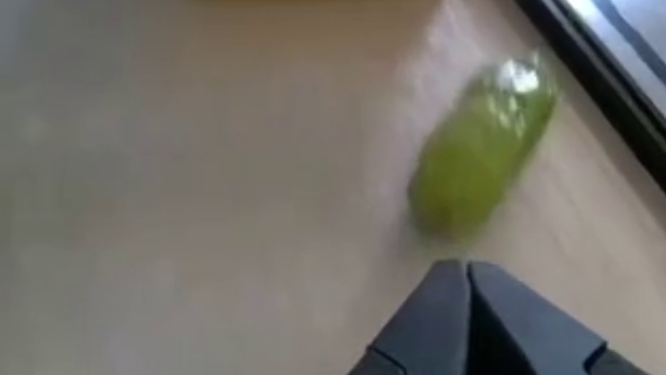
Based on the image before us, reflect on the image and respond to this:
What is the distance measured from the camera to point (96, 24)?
35.2 centimetres

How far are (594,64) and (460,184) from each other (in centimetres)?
15.9

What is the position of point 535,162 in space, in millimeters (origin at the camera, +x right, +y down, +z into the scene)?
(105, -13, 350)

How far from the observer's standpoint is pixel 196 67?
0.346 meters

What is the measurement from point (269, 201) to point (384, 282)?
0.200 ft

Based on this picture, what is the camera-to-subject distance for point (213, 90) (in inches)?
13.35

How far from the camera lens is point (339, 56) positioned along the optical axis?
37.3 cm

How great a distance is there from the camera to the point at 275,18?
1.253 feet

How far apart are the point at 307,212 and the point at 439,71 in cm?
12.8

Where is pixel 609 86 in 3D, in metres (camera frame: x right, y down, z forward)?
(0.158, -0.058, 0.379)

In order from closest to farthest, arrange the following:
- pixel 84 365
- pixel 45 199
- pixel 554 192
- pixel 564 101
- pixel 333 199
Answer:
1. pixel 84 365
2. pixel 45 199
3. pixel 333 199
4. pixel 554 192
5. pixel 564 101

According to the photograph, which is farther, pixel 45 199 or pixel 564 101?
pixel 564 101

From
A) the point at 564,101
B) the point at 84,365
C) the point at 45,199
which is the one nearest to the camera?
the point at 84,365

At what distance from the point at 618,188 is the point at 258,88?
0.192 meters

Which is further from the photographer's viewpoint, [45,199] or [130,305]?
[45,199]

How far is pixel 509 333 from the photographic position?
0.252 ft

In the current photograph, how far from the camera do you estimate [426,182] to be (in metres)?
0.289

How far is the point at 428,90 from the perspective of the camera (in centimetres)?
37.0

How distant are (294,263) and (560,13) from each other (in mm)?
241

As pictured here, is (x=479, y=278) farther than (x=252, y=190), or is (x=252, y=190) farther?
(x=252, y=190)

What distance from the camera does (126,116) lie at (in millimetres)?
320

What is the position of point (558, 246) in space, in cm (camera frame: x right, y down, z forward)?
(10.7, 2.8, 31.9)

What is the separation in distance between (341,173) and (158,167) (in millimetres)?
80
